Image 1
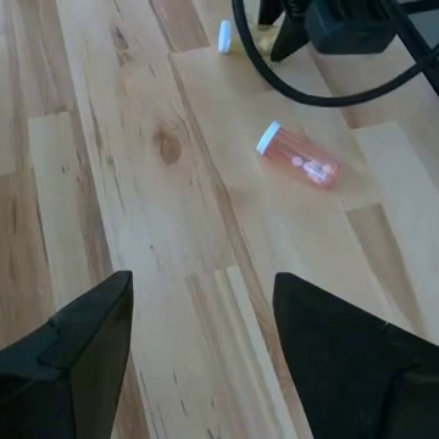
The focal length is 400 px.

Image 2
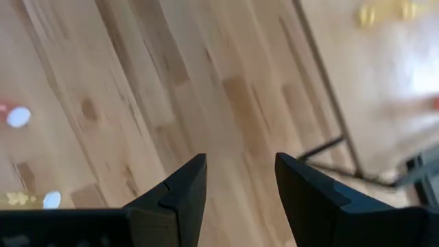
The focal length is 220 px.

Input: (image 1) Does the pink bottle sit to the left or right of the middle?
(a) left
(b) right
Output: (b)
